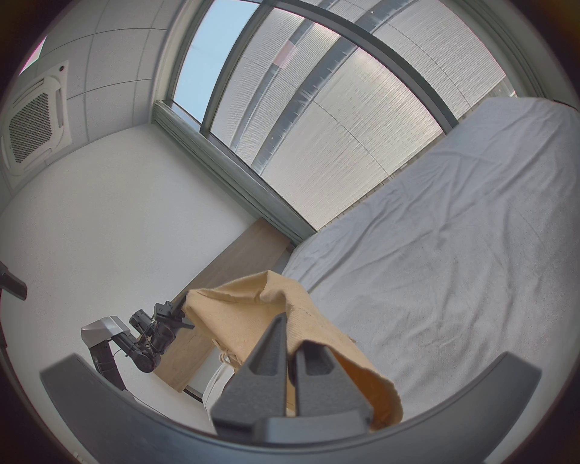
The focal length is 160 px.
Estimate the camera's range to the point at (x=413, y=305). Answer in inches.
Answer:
10.5 inches
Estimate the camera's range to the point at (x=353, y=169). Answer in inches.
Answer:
42.7 inches
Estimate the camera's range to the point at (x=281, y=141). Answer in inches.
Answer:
47.7 inches
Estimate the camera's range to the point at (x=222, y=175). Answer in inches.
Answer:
55.5 inches
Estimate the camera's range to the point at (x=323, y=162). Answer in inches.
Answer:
45.6 inches
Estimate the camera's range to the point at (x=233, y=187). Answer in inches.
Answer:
57.8 inches
